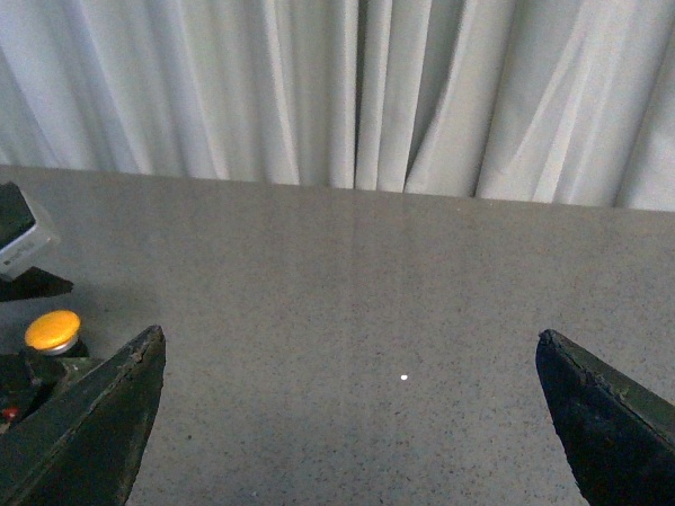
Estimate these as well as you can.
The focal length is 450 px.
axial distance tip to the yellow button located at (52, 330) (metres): 0.18
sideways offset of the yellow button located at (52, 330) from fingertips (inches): left 8
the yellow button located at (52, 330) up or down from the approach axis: down
